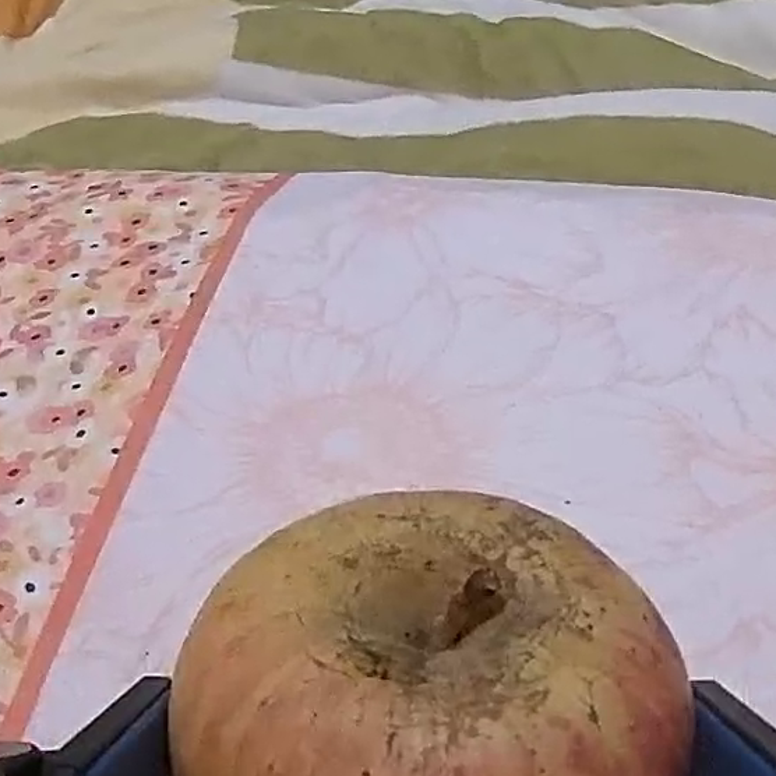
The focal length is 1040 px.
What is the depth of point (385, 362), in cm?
24.4
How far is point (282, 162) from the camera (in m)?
0.654
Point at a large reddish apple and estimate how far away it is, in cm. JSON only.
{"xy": [433, 716], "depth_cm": 10.6}
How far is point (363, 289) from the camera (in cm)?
26.3
